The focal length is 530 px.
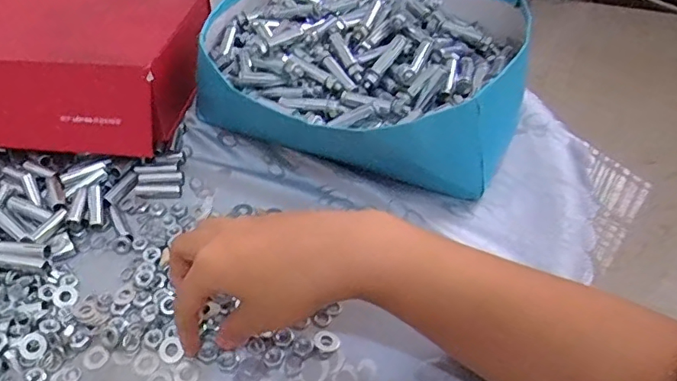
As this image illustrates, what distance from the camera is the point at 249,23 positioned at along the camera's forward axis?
0.529m

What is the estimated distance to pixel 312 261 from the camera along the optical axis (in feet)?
0.924

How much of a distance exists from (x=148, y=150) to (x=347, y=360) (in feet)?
0.813

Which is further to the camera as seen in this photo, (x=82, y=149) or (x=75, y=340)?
(x=82, y=149)

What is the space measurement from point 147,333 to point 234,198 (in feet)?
0.456

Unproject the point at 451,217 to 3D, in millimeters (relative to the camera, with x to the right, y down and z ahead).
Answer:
(87, 21, 429)

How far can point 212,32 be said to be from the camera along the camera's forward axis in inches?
20.23

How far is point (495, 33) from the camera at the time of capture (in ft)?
1.795

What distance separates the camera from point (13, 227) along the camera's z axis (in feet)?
1.299

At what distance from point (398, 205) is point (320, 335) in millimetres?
128

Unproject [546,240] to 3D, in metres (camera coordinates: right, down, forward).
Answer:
(0.155, 0.037, 0.424)

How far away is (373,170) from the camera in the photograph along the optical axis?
457 mm

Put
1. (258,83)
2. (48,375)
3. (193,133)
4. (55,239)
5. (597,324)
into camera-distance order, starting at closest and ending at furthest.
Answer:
(597,324), (48,375), (55,239), (258,83), (193,133)

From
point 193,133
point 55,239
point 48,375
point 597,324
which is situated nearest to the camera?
point 597,324

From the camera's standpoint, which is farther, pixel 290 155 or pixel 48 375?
pixel 290 155

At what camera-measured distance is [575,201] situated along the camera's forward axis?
18.00 inches

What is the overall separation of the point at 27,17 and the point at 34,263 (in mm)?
275

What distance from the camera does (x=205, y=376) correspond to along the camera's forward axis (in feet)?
1.097

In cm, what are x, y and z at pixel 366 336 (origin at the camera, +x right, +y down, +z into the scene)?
(1.7, 9.5, 35.8)

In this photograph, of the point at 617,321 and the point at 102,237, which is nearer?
the point at 617,321

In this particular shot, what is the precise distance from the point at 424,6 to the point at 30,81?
1.223ft

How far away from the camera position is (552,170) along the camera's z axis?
19.06 inches

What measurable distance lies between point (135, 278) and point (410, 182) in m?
0.233
